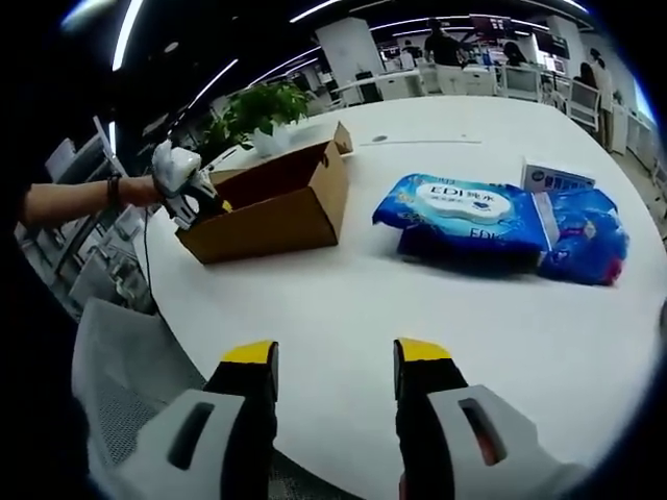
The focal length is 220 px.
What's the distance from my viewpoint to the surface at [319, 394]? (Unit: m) around 0.159m
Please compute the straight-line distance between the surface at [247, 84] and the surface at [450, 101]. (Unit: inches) around 230.4in
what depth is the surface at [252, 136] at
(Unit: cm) around 69.2cm
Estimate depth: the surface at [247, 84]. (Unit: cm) around 426.9cm
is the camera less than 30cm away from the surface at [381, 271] yes
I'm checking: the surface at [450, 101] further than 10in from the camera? yes
